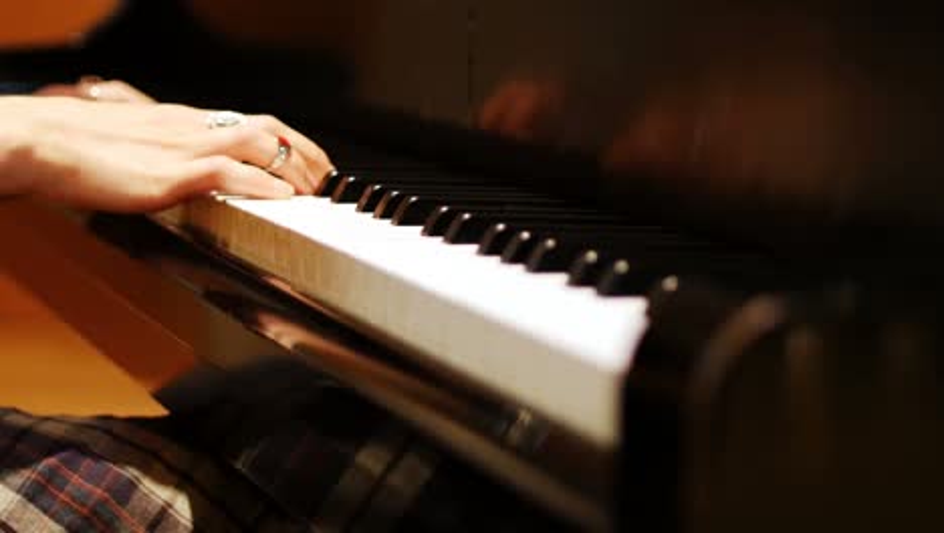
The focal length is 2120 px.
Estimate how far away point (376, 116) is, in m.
2.339
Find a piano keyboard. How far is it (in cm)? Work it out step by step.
Position in the image: (468, 277)
Endpoints: (158, 217), (646, 326)
Size in the image = sqrt((646 - 158)**2 + (326 - 217)**2) = 500 px
Real size ~ 38.0 cm
Depth = focal length * real size / size in the image = 2120 * 38.0 / 500 = 161.1 cm
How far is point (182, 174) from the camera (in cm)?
201.8
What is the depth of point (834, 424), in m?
1.244
